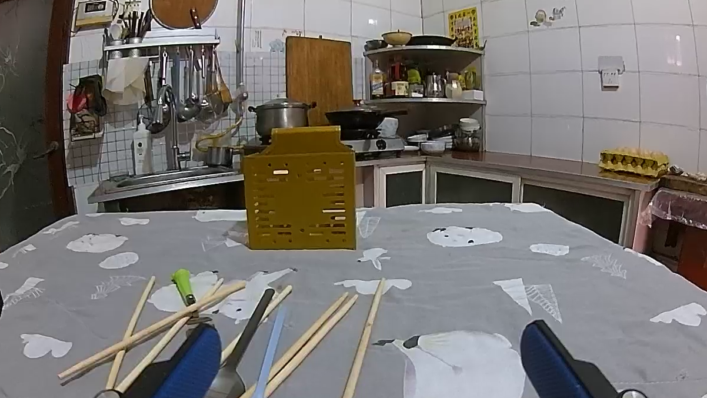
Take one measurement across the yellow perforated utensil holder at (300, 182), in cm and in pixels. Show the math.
True span: about 14.9 cm
Edges: (244, 189), (354, 187)
Span in pixels = sqrt((354 - 244)^2 + (189 - 187)^2) = 110 px
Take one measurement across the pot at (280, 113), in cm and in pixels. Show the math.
True span: about 28.6 cm
Edges: (255, 124), (315, 103)
Span in pixels = sqrt((315 - 255)^2 + (124 - 103)^2) = 64 px
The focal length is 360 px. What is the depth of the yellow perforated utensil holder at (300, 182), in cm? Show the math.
Distance from the camera = focal length * true span / span in pixels = 360 * 14.9 / 110 = 48.8 cm
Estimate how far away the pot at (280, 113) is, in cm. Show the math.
Distance from the camera = focal length * true span / span in pixels = 360 * 28.6 / 64 = 160.9 cm
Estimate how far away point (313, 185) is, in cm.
47.0
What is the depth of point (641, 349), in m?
0.216
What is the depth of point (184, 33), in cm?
144.7
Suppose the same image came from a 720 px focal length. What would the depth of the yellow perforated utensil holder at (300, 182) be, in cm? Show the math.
Distance from the camera = focal length * true span / span in pixels = 720 * 14.9 / 110 = 97.5 cm
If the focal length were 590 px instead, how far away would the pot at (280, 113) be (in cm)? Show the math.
Distance from the camera = focal length * true span / span in pixels = 590 * 28.6 / 64 = 263.7 cm
